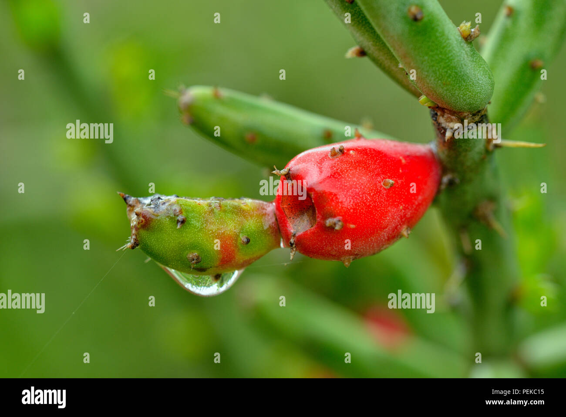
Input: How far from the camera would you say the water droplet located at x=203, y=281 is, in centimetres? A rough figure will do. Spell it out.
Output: Eight centimetres.
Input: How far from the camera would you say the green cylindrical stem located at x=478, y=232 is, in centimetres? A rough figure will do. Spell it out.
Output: Nine centimetres.
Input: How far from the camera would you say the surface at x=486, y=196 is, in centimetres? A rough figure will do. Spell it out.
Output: Nine centimetres.
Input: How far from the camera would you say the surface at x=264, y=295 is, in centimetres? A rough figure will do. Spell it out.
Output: Thirteen centimetres.
